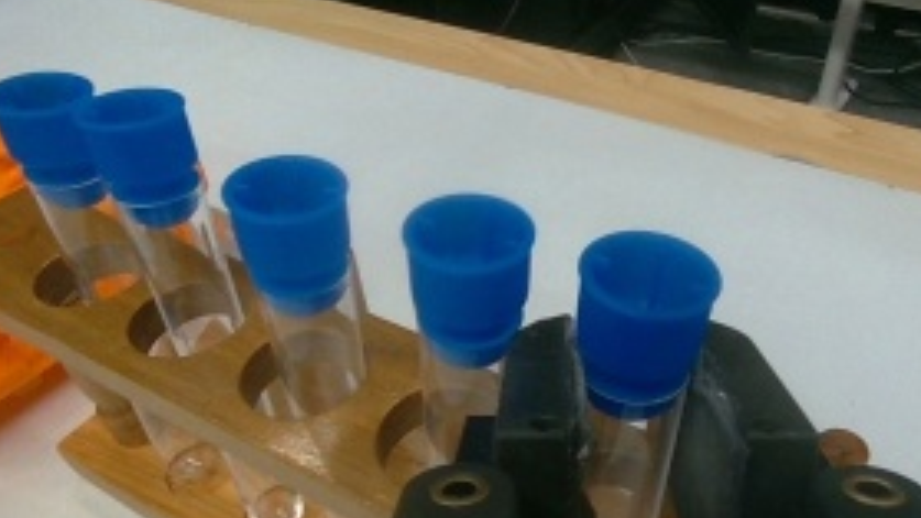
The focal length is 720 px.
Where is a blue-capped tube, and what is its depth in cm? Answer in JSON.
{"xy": [285, 193], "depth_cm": 10.0}
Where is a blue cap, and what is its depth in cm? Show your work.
Location: (470, 235)
Opposite edges: (468, 196), (468, 364)
Apparent size = 364 - 196 = 168 px
Actual size ≈ 1.8 cm
Distance = focal length · actual size / apparent size = 720 · 1.8 / 168 = 7.7 cm
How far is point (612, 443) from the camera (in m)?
0.08
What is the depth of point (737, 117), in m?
0.40
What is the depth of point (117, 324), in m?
0.14
